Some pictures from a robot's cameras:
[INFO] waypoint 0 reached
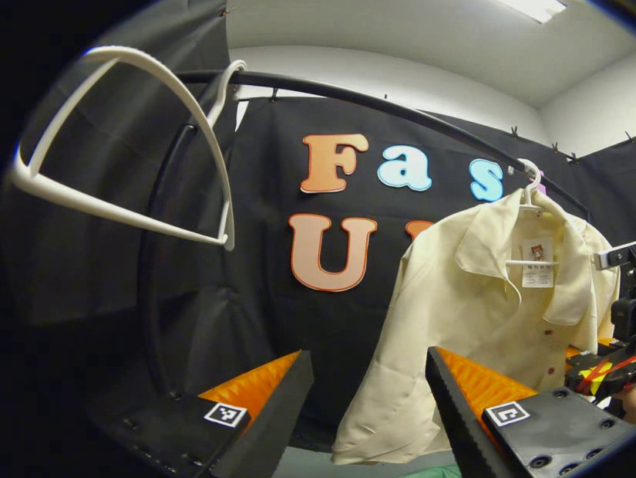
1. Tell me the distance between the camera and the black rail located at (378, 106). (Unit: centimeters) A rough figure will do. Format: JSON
{"value_cm": 23}
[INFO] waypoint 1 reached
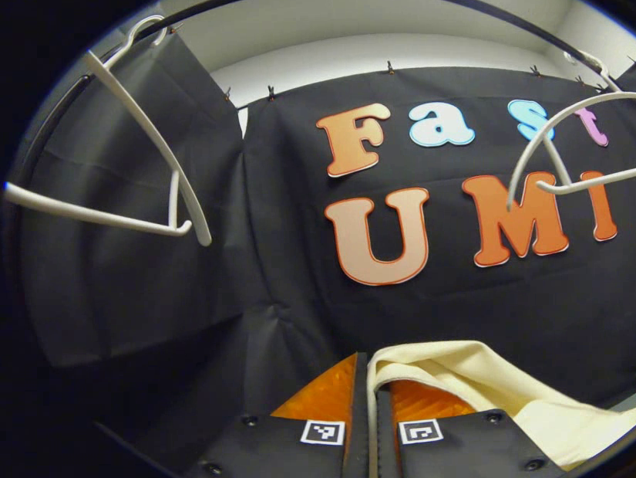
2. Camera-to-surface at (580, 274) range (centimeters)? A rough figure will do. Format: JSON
{"value_cm": 40}
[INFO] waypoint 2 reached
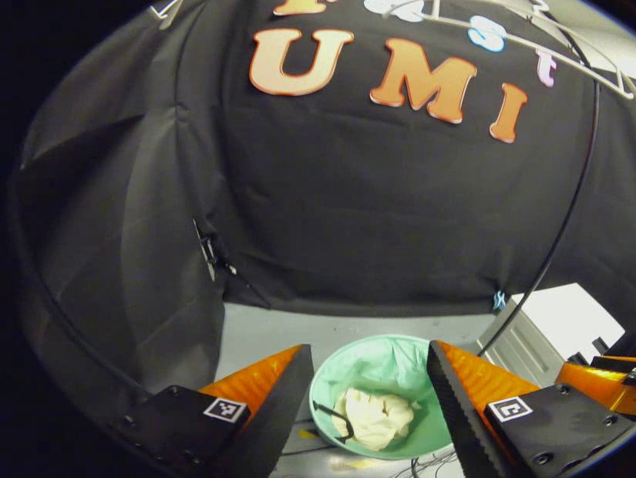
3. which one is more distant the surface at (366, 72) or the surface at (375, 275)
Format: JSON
{"value": "surface at (375, 275)"}
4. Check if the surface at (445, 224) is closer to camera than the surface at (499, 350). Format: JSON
{"value": false}
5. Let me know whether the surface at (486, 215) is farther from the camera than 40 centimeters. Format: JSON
{"value": true}
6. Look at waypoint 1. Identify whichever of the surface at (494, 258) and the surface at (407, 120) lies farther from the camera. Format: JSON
{"value": "surface at (407, 120)"}
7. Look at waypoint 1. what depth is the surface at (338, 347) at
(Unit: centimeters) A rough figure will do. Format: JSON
{"value_cm": 77}
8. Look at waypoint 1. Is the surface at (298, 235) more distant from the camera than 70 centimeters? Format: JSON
{"value": true}
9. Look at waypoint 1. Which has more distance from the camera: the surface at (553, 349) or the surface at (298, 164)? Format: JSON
{"value": "surface at (298, 164)"}
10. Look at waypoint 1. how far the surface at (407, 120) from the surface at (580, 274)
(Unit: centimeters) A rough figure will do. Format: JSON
{"value_cm": 83}
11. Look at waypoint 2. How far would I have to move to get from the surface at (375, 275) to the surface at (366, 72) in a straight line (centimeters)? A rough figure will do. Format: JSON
{"value_cm": 86}
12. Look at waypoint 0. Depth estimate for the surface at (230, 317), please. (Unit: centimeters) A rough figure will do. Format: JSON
{"value_cm": 93}
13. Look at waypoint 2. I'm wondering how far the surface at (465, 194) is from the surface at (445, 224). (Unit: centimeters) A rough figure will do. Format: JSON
{"value_cm": 15}
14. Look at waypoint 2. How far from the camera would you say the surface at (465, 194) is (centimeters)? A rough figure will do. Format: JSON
{"value_cm": 75}
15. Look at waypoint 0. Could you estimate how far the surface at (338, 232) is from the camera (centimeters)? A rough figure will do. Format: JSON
{"value_cm": 94}
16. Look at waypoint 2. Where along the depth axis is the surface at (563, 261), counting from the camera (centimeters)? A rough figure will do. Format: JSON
{"value_cm": 65}
